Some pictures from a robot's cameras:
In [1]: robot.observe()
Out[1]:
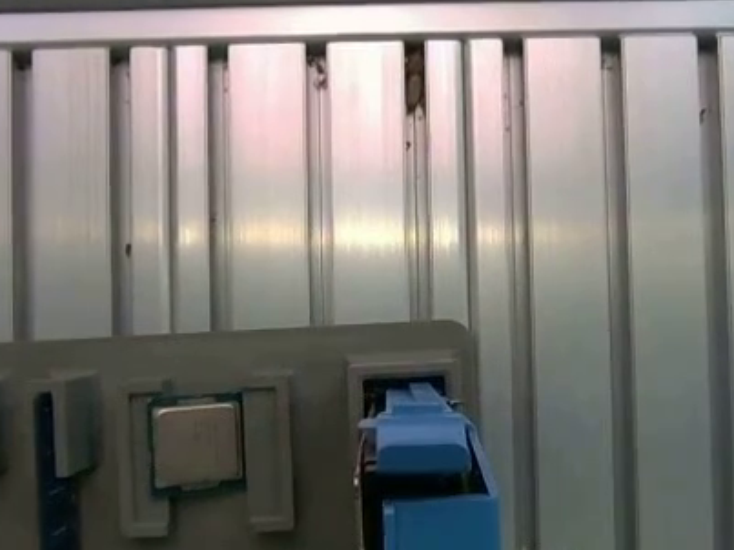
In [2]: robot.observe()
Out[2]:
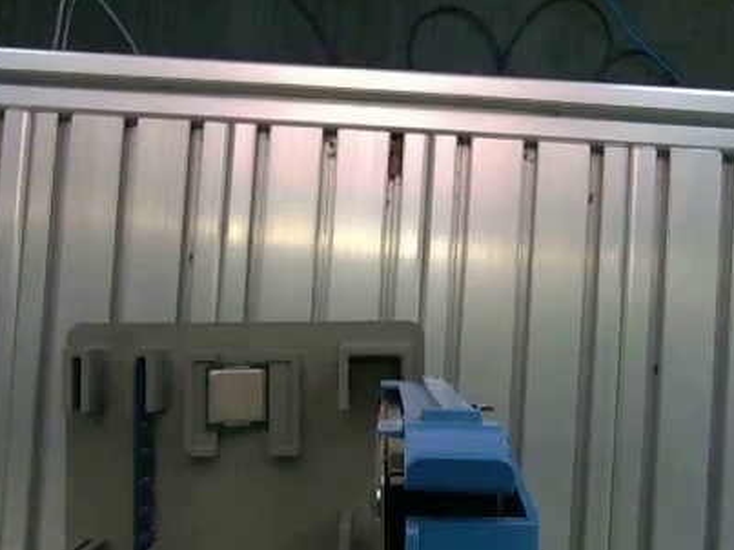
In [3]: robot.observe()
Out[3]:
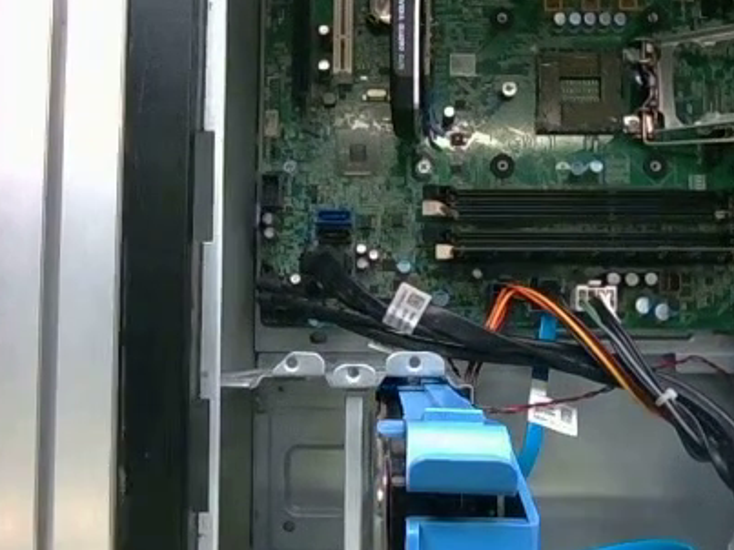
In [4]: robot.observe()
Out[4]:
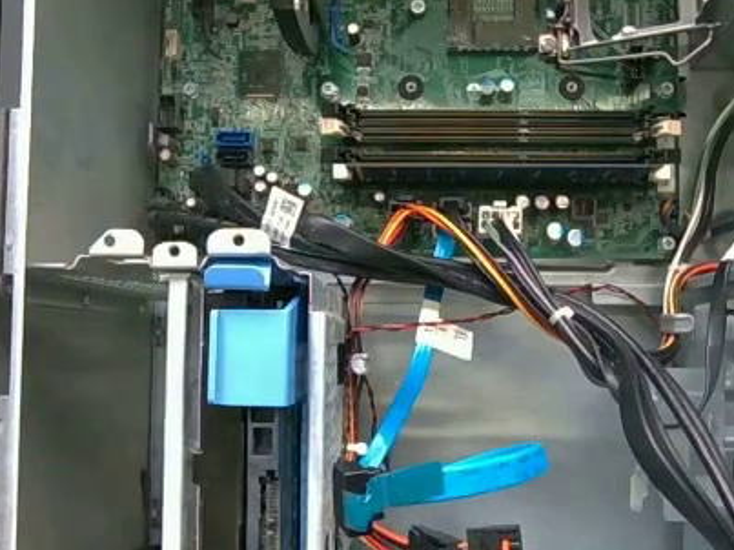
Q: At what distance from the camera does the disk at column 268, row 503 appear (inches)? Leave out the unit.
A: 8
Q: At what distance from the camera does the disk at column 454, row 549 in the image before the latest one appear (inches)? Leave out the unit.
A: 4
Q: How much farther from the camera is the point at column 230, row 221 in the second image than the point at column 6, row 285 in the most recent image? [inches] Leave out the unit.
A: 10
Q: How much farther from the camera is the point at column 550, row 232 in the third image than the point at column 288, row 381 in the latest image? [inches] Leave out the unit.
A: 6
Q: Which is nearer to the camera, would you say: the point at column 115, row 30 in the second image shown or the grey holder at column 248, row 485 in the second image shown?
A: grey holder at column 248, row 485 in the second image shown
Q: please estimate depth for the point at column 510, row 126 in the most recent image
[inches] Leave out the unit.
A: 13
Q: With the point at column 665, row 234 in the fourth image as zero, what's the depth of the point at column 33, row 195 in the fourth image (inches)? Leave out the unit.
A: -4
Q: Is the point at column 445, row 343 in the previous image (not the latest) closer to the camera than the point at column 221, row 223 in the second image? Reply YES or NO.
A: YES
